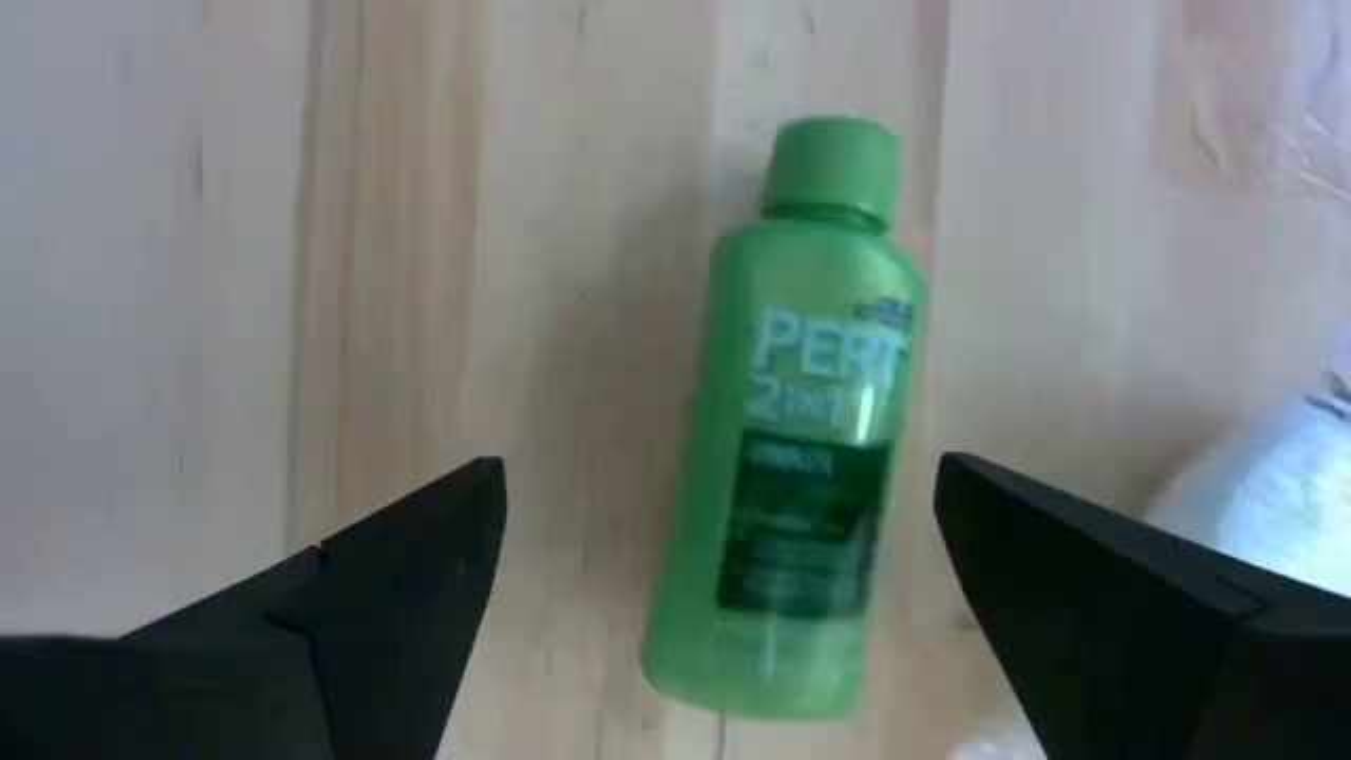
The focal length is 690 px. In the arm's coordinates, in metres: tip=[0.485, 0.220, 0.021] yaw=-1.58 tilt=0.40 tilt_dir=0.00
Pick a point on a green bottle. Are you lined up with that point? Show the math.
Green bottle: at (798, 414)
Spot straight below the gripper: (740, 496)
Error right in the image ≈ 0.008 m
Error up in the image ≈ 0.013 m
Image right, in the arm's axes = (cos(yaw), sin(yaw)) = (cos(-1.58), sin(-1.58)) = (-0.009, -1.000)
Image up, in the arm's axes = (-sin(yaw), cos(yaw)) = (1.000, -0.009)
Move = error right × image right + error up × image up = 0.008 × (-0.009, -1.000) + 0.013 × (1.000, -0.009) = (0.013, -0.008) m
Goal = tip + move = (0.485, 0.220) + (0.013, -0.008) = (0.498, 0.212) m
Length of the move = √(0.013² + (-0.008)²) = 0.015 m
Lined up (within 0.02 m)? 0.015 < 0.02, so yes
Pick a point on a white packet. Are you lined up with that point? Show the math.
White packet: at (1267, 476)
Spot straight below the gripper: (740, 496)
Error right in the image ≈ 0.082 m
Error up in the image ≈ 0.004 m
Image right, in the arm's axes = (cos(yaw), sin(yaw)) = (cos(-1.58), sin(-1.58)) = (-0.009, -1.000)
Image up, in the arm's axes = (-sin(yaw), cos(yaw)) = (1.000, -0.009)
Move = error right × image right + error up × image up = 0.082 × (-0.009, -1.000) + 0.004 × (1.000, -0.009) = (0.003, -0.082) m
Goal = tip + move = (0.485, 0.220) + (0.003, -0.082) = (0.488, 0.138) m
Length of the move = √(0.003² + (-0.082)²) = 0.082 m
Lined up (within 0.02 m)? 0.082 ≥ 0.02, so no
